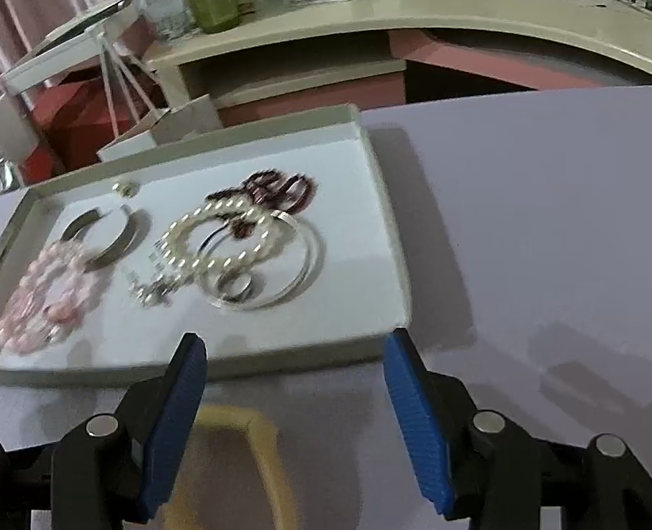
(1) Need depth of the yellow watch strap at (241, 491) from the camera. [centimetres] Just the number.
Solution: 17
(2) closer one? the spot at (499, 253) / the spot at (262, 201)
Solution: spot at (499, 253)
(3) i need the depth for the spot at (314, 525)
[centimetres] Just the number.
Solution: 15
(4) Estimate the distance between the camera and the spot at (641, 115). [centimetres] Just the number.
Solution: 28
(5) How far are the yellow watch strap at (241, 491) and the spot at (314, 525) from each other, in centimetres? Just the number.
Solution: 4
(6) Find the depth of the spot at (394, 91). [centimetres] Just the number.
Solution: 66
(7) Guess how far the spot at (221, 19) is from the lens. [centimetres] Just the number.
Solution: 57
